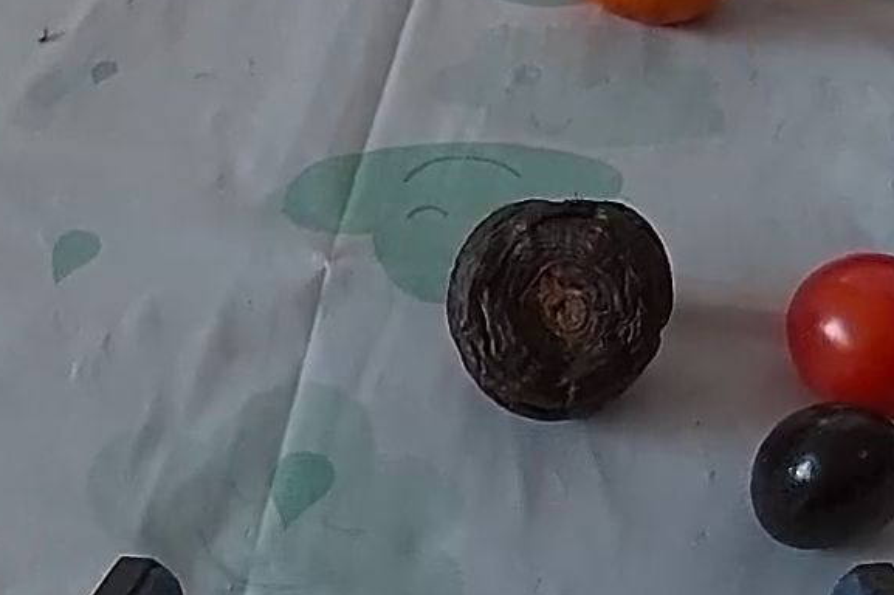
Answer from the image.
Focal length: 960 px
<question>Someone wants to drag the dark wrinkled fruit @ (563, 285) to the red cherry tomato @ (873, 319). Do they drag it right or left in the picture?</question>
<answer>right</answer>
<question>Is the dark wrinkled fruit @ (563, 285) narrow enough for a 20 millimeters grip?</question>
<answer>no</answer>
